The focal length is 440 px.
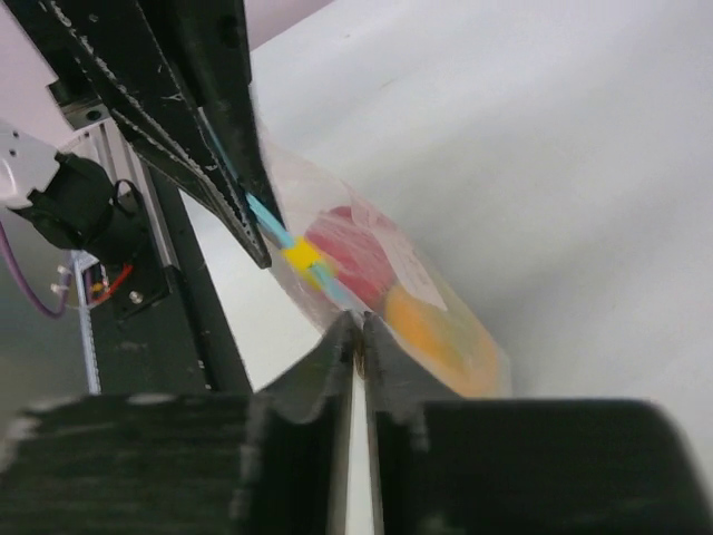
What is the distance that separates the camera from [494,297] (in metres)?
0.406

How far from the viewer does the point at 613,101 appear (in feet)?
1.548

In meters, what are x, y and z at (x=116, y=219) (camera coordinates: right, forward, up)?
(-0.292, 0.514, 0.062)

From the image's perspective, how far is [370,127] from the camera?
558 millimetres

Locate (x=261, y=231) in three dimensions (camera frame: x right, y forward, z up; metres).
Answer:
(-0.040, 0.173, 0.016)

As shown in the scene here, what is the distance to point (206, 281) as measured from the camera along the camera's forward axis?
0.517 metres

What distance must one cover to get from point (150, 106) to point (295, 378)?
0.107m

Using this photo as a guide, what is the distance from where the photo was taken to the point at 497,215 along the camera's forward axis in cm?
44.6

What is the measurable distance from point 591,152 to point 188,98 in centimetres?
43.0

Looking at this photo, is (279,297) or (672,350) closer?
(672,350)

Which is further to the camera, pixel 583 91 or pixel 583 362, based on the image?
pixel 583 91

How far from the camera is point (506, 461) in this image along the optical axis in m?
0.031

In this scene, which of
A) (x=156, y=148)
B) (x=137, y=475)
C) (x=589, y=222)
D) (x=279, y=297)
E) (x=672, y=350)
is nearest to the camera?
(x=137, y=475)

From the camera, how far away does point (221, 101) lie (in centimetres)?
15.0

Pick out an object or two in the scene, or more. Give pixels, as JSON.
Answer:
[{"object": "apple", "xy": [354, 252]}]

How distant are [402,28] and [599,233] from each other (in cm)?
42.9

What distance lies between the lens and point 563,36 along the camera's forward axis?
539 millimetres

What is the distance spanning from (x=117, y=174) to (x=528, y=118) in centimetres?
58.7
